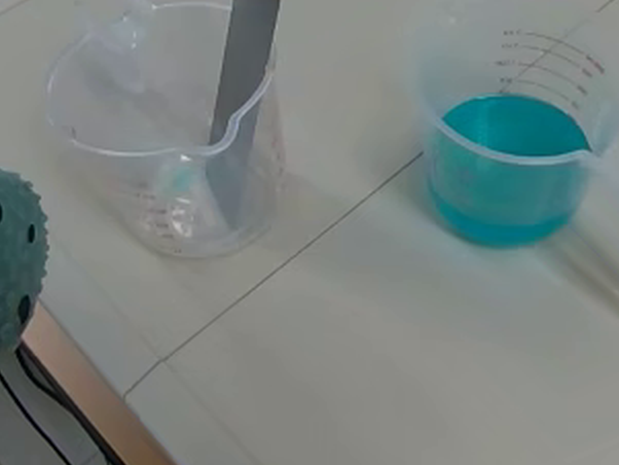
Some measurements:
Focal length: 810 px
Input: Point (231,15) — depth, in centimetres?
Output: 35.0 centimetres.
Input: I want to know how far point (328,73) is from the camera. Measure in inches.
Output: 17.8 inches.
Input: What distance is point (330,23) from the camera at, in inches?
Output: 18.6 inches.
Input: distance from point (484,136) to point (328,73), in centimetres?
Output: 10.9 centimetres.
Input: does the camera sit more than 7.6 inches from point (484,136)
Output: Yes.
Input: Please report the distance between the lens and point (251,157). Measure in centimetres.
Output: 34.7 centimetres.
